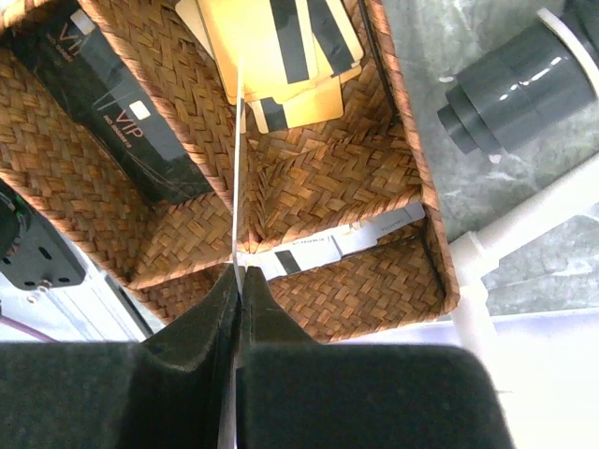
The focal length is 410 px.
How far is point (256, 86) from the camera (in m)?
0.237
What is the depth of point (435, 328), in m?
0.417
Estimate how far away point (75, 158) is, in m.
0.253
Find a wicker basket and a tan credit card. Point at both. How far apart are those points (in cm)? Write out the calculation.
Wicker basket: pixel (335, 170), depth ≈ 24.6 cm
Tan credit card: pixel (258, 30), depth ≈ 21.5 cm
Offset in the image plane ≈ 8.5 cm
Depth offset = 24.6 - 21.5 = 3.1 cm
Total distance = √(offset in the image plane² + depth offset²) = √(8.5² + 3.1²) = 9.0 cm
